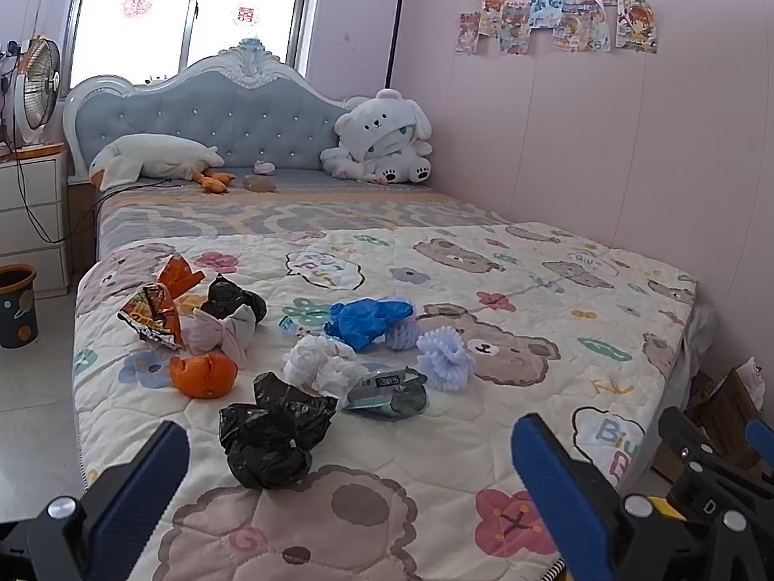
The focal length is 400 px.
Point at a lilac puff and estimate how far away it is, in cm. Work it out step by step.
Position in the image: (444, 359)
Opposite edges: (427, 332), (461, 389)
Apparent span = √((461 - 427)² + (389 - 332)²) = 66 px
Physical span ≈ 7.6 cm
Distance from the camera = focal length × physical span / apparent span = 400 × 7.6 / 66 = 46.1 cm
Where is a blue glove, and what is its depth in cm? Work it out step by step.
Position in the image: (366, 320)
Opposite edges: (324, 325), (396, 325)
Apparent span = 396 - 324 = 72 px
Physical span ≈ 9.7 cm
Distance from the camera = focal length × physical span / apparent span = 400 × 9.7 / 72 = 53.9 cm
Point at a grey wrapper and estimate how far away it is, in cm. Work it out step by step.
Position in the image: (389, 392)
Opposite edges: (346, 397), (426, 392)
Apparent span = √((426 - 346)² + (397 - 392)²) = 80 px
Physical span ≈ 7.9 cm
Distance from the camera = focal length × physical span / apparent span = 400 × 7.9 / 80 = 39.5 cm
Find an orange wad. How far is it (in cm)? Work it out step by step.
Position in the image: (203, 374)
Opposite edges: (202, 355), (205, 399)
Apparent span = √((205 - 202)² + (399 - 355)²) = 44 px
Physical span ≈ 4.2 cm
Distance from the camera = focal length × physical span / apparent span = 400 × 4.2 / 44 = 38.2 cm
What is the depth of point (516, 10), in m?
1.59
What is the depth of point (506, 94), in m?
1.82
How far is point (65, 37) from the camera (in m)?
1.40
